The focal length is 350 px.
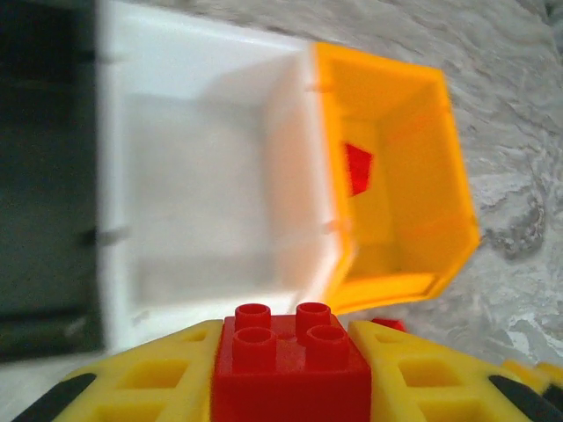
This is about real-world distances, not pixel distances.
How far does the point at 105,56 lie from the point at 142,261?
4.86 inches

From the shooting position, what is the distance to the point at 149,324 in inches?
7.26

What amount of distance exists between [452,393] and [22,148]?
0.26 m

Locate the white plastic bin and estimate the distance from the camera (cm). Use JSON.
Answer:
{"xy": [203, 201], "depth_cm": 25.1}

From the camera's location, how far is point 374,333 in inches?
3.19

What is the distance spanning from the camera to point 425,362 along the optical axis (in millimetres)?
70

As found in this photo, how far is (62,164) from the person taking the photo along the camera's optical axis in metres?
0.22

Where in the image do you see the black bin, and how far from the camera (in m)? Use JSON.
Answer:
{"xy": [44, 175], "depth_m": 0.212}

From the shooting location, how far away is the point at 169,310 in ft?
0.61

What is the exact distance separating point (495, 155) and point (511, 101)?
9.5 cm

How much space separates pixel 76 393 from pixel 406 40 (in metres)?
0.43

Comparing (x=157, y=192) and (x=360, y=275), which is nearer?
(x=157, y=192)

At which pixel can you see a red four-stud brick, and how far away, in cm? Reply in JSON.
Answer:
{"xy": [289, 360], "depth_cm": 7.1}

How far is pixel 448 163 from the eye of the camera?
10.26 inches

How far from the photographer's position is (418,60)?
0.38 meters

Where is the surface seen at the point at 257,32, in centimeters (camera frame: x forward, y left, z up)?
(20.8, 1.7, 10.9)

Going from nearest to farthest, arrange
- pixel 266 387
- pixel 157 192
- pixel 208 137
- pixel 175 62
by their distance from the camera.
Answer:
pixel 266 387, pixel 175 62, pixel 157 192, pixel 208 137

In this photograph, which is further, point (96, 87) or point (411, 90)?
point (411, 90)

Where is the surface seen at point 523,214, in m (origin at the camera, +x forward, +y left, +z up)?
(0.402, -0.280, -0.004)

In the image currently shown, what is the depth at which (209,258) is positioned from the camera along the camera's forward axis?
0.24 metres
